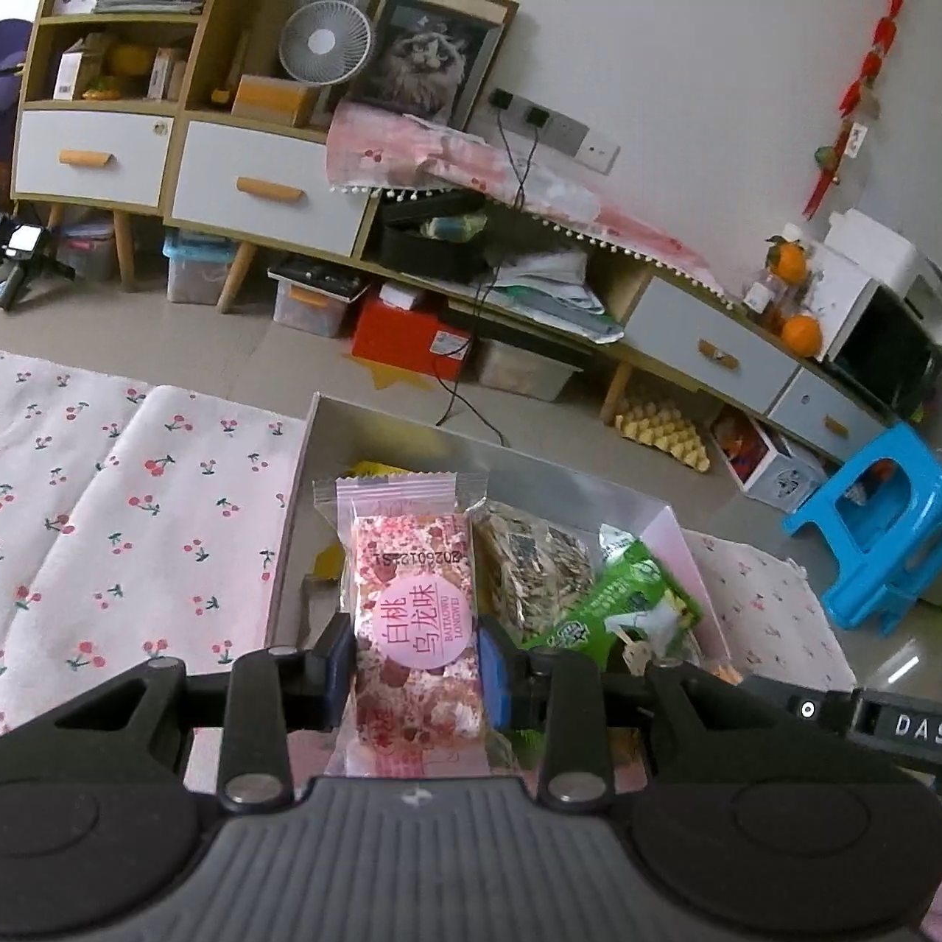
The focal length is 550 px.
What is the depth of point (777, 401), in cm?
110.7
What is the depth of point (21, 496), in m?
0.233
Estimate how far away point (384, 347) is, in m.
1.054
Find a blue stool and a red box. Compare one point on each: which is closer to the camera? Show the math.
Blue stool: pixel (875, 583), depth ≈ 92.9 cm
Red box: pixel (412, 340), depth ≈ 104.6 cm
Comparison: 92.9 < 104.6
Answer: blue stool
